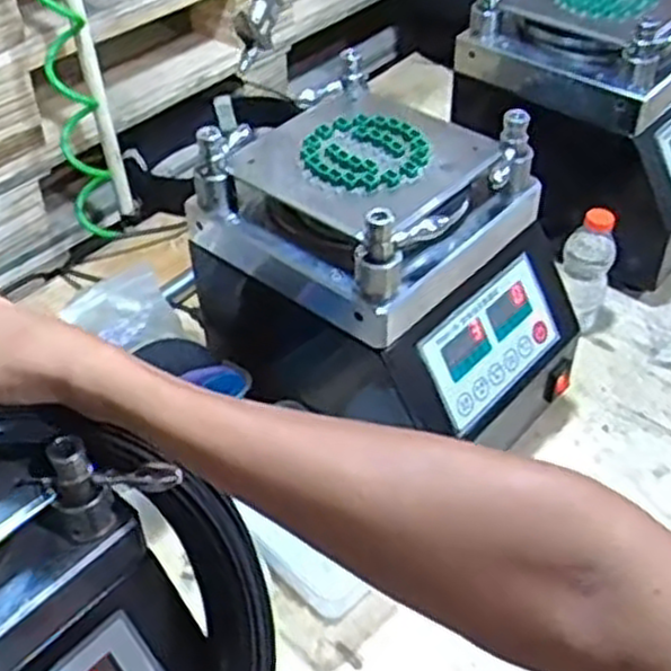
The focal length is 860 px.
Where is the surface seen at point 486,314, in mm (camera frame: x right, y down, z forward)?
(126, -19, 719)

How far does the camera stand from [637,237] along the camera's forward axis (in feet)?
3.119

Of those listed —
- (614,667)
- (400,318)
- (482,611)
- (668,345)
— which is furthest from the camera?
(668,345)

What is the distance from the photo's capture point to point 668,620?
0.301m

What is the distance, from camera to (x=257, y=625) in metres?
0.522

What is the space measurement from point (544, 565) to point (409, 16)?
1233 millimetres

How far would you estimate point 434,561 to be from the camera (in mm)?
351

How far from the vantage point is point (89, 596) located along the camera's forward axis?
0.499 meters

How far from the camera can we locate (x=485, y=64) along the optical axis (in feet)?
3.067

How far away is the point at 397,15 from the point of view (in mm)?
1423

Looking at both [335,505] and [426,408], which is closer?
[335,505]

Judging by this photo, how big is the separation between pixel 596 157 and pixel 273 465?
67.1cm

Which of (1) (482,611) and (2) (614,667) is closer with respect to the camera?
(2) (614,667)

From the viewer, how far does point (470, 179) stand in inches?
27.21

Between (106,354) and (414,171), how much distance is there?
33.9 centimetres

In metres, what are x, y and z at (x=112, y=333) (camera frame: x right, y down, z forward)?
(-0.202, -0.003, 0.775)

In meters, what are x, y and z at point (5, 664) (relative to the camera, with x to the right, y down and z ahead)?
(-0.179, 0.178, 0.469)

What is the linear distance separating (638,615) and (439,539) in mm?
79

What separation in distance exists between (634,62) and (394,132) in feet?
0.925

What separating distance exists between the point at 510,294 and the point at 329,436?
403 millimetres

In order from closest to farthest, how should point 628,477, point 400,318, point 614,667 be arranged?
point 614,667 < point 400,318 < point 628,477

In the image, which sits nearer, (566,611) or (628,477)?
(566,611)

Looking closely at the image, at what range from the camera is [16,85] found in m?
0.989
